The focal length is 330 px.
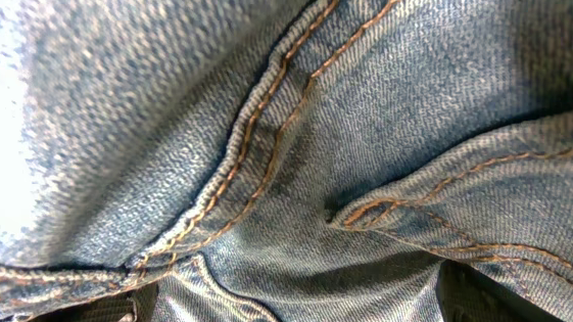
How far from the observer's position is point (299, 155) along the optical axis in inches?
2.83

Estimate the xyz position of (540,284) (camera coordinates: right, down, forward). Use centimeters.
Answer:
(7.3, 3.5, 9.2)

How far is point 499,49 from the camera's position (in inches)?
2.46

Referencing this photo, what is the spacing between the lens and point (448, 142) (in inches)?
2.84

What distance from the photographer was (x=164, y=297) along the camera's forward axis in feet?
0.329

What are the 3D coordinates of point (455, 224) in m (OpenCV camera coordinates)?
(0.044, 0.016, 0.085)

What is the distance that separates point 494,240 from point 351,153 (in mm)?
48

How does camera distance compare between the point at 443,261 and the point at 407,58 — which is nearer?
the point at 407,58

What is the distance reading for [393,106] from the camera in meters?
0.070

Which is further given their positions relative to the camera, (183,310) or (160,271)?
(183,310)

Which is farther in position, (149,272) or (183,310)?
(183,310)

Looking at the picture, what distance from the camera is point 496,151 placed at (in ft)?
0.233

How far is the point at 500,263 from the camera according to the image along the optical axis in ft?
0.298

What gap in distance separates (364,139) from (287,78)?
0.024m

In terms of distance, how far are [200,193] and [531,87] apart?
0.232 feet

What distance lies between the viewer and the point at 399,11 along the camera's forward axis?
0.059m

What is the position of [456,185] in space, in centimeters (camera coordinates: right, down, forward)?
(4.0, 0.6, 7.7)

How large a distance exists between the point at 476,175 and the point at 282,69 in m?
0.052

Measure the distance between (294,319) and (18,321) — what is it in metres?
0.069

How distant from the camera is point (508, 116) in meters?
0.069
